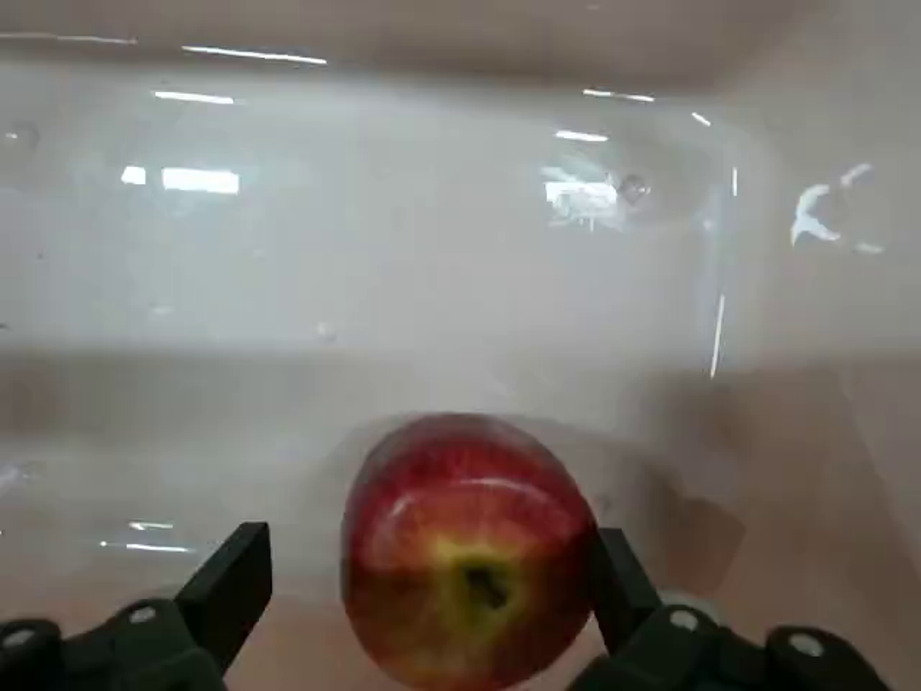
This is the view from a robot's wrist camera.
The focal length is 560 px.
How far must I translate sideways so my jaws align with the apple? 0.01 m to the right or so.
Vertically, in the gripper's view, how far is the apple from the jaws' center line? 0.01 m up in the wrist view.
